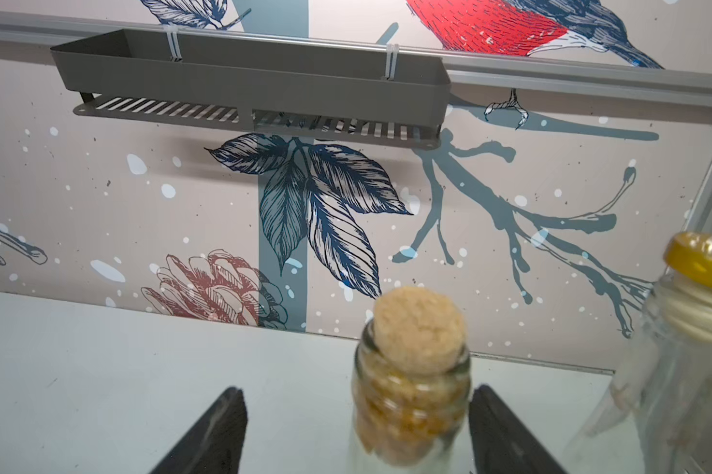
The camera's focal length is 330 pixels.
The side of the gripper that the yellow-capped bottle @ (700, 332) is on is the right.
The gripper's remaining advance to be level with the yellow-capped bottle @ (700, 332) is 0.021 meters.
